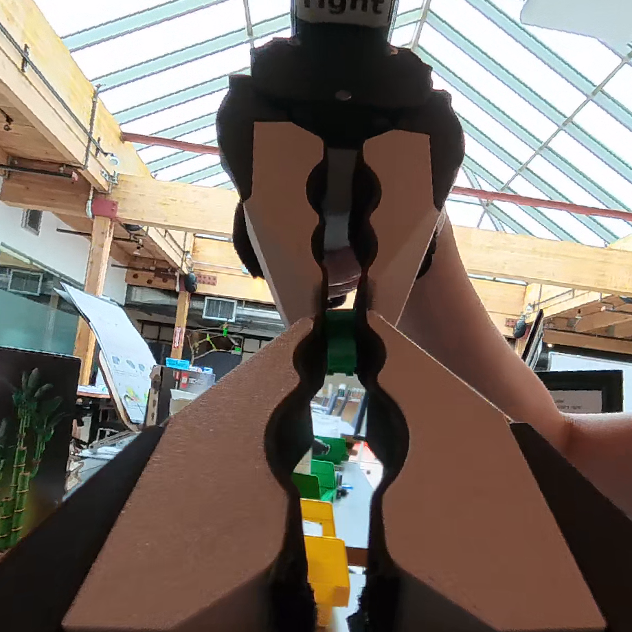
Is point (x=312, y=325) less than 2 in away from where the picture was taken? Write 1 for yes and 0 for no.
0
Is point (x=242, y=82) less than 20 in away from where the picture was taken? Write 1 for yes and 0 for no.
1
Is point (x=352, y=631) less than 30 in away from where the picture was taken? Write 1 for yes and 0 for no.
1
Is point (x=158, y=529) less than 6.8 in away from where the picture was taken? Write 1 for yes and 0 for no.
1
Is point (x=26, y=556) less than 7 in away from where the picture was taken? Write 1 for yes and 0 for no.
1
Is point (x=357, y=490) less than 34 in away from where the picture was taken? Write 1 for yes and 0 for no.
0
